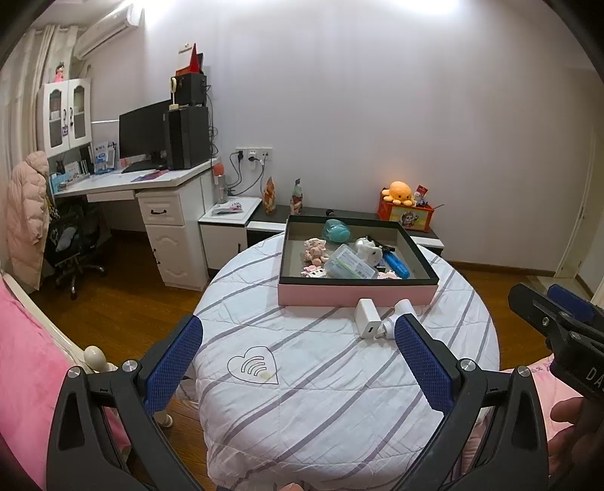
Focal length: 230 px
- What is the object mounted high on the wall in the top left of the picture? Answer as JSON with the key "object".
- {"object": "air conditioner"}
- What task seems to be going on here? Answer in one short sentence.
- A gripper seems to be set up to pick up or sort small items on a round, cloth-covered table.
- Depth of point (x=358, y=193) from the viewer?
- 1.49 m.
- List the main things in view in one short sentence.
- There is a round table with a white quilted cover, an open box of small items, a desk with a monitor and a computer tower, a black chair, a pink jacket, a white wall cabinet and an air conditioner.
